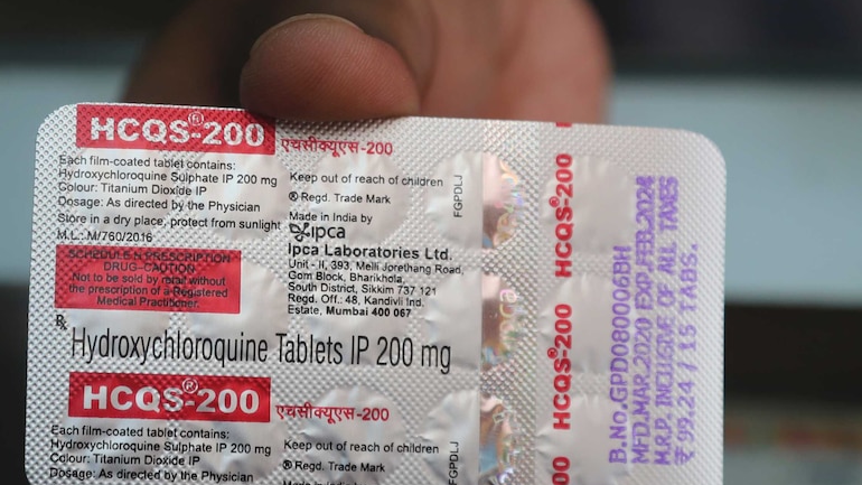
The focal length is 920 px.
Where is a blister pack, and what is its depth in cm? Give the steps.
Position in the image: (378, 317)
Edges: (31, 300), (720, 334)
Span in the image = sqrt((720 - 31)**2 + (334 - 300)**2) = 690 px
Actual span ~ 9.3 cm
Distance from the camera = focal length * actual span / span in the image = 920 * 9.3 / 690 = 12.4 cm
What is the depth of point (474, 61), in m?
0.17
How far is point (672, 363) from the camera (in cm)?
12.6
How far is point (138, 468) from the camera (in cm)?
12.4
